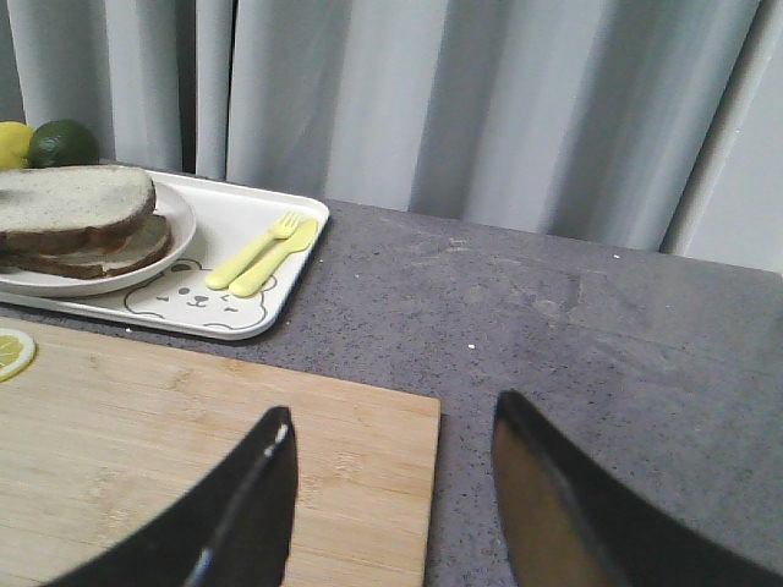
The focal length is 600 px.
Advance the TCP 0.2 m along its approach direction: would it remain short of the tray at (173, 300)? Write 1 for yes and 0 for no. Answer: 1
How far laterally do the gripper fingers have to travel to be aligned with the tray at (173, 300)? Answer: Should be 0.182 m to the left.
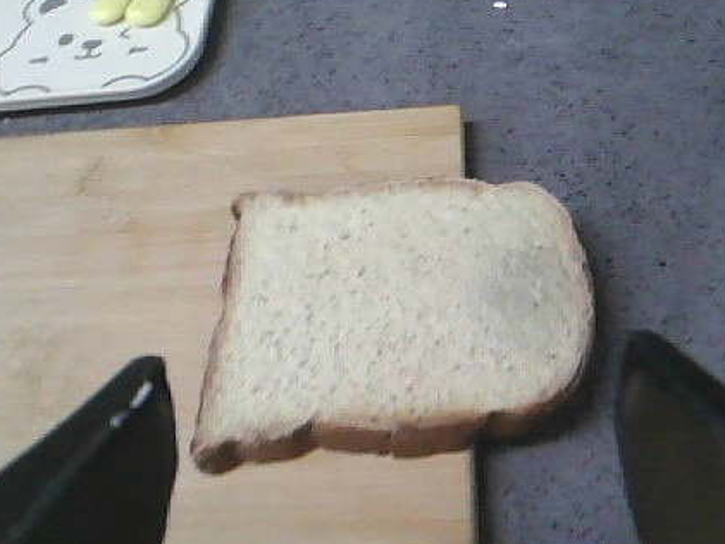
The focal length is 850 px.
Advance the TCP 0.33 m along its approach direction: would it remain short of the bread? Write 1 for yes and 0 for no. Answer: 0
